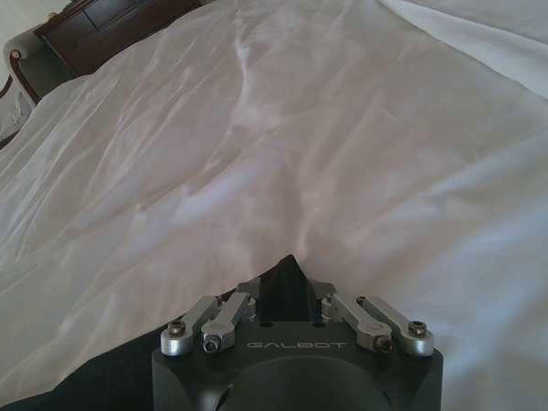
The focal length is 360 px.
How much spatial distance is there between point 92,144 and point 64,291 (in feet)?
1.317

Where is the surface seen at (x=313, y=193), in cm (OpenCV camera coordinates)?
(3.3, -1.0, 30.3)

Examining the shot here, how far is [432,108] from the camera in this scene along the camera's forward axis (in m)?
0.297

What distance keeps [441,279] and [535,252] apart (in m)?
0.048

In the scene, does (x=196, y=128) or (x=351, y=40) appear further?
(x=196, y=128)

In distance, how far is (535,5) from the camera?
0.281 m

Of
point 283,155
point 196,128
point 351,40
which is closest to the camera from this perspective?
point 283,155

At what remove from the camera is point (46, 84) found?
8.841ft

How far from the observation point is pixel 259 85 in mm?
509

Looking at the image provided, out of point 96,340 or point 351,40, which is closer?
point 96,340

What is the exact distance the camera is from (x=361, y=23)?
494 millimetres

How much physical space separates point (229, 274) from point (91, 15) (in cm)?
297.2

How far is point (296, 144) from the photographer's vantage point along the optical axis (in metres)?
0.355

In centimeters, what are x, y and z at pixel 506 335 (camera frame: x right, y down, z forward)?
(11.1, 6.2, 17.2)

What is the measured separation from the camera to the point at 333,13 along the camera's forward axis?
558 millimetres

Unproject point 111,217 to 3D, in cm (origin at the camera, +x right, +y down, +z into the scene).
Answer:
(-19.7, 1.5, 43.2)

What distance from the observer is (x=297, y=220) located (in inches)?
11.52

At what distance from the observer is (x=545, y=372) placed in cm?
15.7

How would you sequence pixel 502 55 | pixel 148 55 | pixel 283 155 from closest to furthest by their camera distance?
1. pixel 502 55
2. pixel 283 155
3. pixel 148 55

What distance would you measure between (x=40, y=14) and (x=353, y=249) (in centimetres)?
366.1

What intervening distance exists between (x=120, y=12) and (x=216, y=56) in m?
2.342

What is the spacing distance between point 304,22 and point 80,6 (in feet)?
8.652

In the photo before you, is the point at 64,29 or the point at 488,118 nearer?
the point at 488,118
